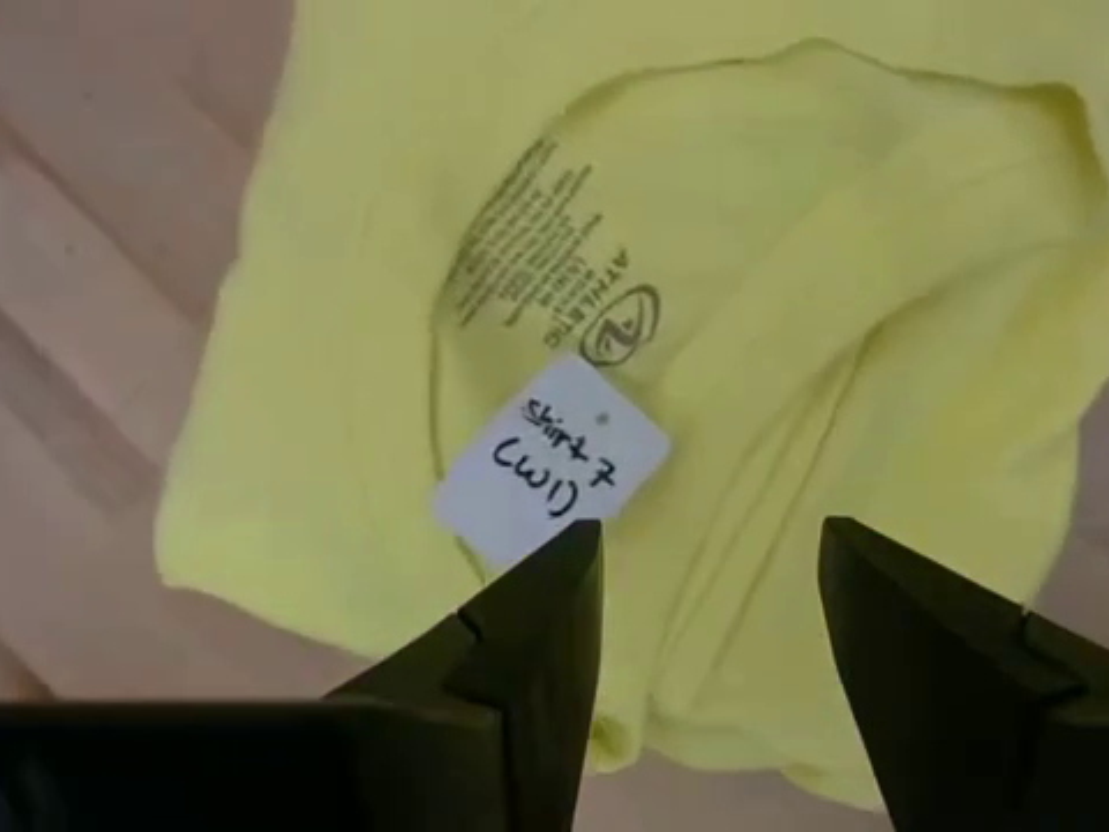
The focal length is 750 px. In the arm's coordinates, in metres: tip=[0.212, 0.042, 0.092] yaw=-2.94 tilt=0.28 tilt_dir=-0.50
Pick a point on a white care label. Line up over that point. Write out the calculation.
White care label: pixel (569, 449)
Spot straight below the gripper: (741, 452)
Gap right in the picture ≈ -0.039 m
Gap up in the picture ≈ 0.000 m
Picture right, in the arm's axes = (cos(yaw), sin(yaw)) = (cos(-2.94), sin(-2.94)) = (-0.980, -0.200)
Picture up, in the arm's axes = (-sin(yaw), cos(yaw)) = (0.200, -0.980)
Move = gap right × picture right + gap up × picture up = -0.039 × (-0.980, -0.200) + 0.000 × (0.200, -0.980) = (0.038, 0.008) m
New position = tip + move = (0.212, 0.042) + (0.038, 0.008) = (0.250, 0.050) m
Distance to move = √(0.038² + 0.008²) = 0.039 m
Lined up before the move (within 0.02 m)? 0.039 ≥ 0.02, so no
